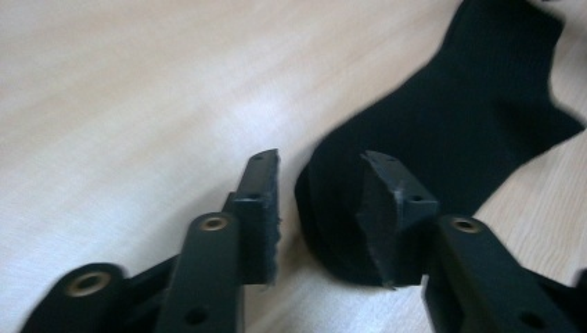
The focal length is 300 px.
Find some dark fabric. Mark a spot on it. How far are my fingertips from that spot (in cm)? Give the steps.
Where the fingertips would meet: at (319, 186), depth ~ 11.4 cm
Dark fabric: at (470, 120), depth ~ 18.5 cm
Forward = object depth - fingertip depth = 18.5 - 11.4 = 7.1 cm
Right of the fingertips ~ 10.0 cm
Down from the fingertips ~ -3.6 cm
Total distance = sqrt(forward**2 + right**2 + down**2) = sqrt(7.1**2 + 10.0**2 + (-3.6)**2) = 12.8 cm
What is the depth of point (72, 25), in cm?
15.6
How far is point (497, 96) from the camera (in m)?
0.20
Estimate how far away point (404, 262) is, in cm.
7.7
